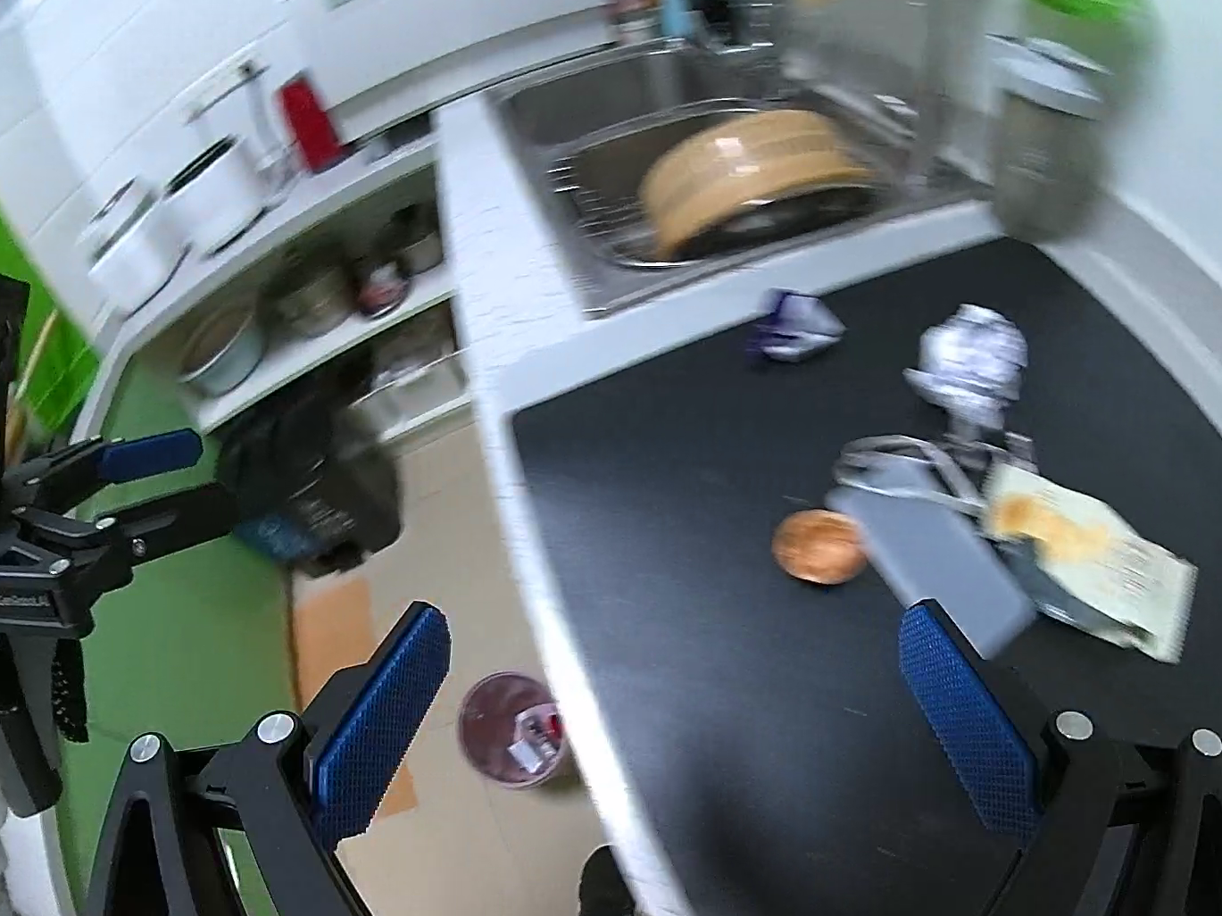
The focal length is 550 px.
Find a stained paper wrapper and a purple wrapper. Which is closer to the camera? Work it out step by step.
Stained paper wrapper: at (1091, 550), depth ≈ 20.8 cm
Purple wrapper: at (796, 336), depth ≈ 31.5 cm
Compare the depths: 20.8 < 31.5
Answer: stained paper wrapper
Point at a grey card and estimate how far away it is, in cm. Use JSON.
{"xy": [939, 559], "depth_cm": 24.2}
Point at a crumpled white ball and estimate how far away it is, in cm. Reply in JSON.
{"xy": [975, 358], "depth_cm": 26.3}
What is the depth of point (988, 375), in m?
0.26
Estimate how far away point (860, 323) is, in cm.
34.2
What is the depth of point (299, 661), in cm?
111.3
